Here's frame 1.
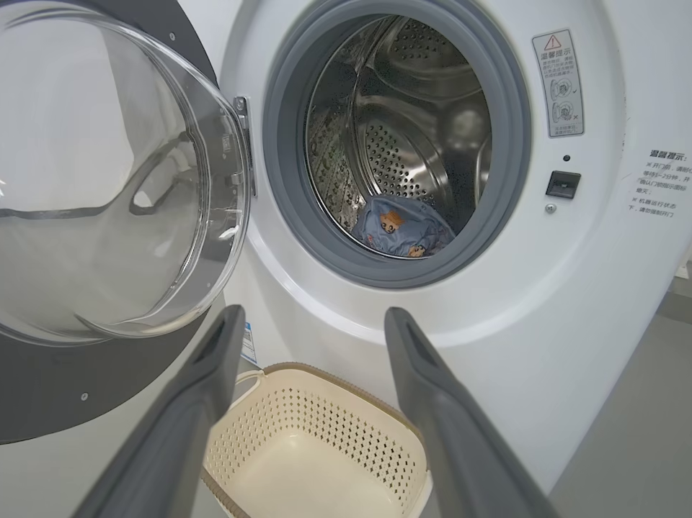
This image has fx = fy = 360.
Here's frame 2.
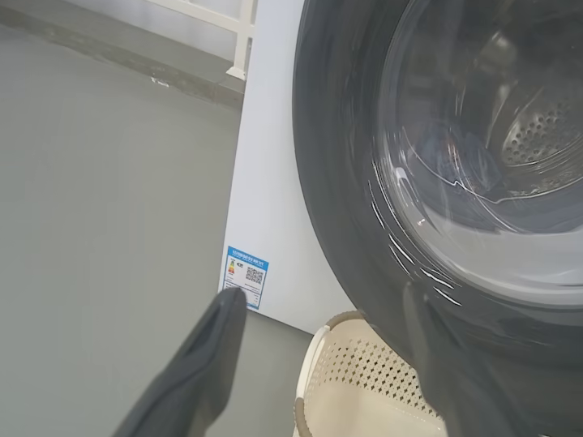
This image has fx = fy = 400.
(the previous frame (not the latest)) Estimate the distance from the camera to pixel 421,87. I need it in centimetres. 63.0
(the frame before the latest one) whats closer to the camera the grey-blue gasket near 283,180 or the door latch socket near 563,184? door latch socket
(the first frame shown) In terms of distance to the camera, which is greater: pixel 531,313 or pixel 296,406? pixel 296,406
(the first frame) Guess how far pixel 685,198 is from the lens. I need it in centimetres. 26.0
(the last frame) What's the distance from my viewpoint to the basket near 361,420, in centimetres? 53.8
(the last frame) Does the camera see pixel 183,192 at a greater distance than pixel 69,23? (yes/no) no
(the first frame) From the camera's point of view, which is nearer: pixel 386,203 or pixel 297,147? pixel 297,147
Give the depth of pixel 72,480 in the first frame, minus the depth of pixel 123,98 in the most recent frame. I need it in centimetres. -66.7
